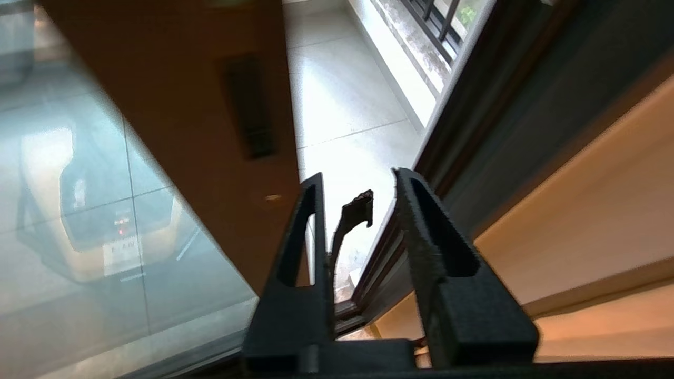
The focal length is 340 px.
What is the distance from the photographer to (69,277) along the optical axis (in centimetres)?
115.5

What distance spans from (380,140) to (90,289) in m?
1.255

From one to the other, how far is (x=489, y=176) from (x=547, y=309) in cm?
18.2

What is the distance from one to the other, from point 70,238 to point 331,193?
97.4 cm

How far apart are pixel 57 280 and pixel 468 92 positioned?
56.06 inches

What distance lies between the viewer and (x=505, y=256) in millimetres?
388

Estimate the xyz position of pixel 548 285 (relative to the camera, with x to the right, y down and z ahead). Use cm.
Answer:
(22.1, 9.8, 35.0)

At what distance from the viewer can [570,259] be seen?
1.027 ft

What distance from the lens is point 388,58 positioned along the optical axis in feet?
5.327

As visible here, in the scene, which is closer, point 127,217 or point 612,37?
point 612,37

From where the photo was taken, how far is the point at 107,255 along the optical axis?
120.0 centimetres

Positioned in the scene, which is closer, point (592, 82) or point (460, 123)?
point (592, 82)

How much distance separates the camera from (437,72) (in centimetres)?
134.2

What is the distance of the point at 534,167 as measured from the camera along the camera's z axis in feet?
0.937

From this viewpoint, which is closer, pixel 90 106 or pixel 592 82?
pixel 592 82

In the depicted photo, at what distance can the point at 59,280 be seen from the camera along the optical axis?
1147 millimetres

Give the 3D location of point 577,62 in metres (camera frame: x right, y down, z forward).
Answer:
(0.161, -0.087, 0.223)
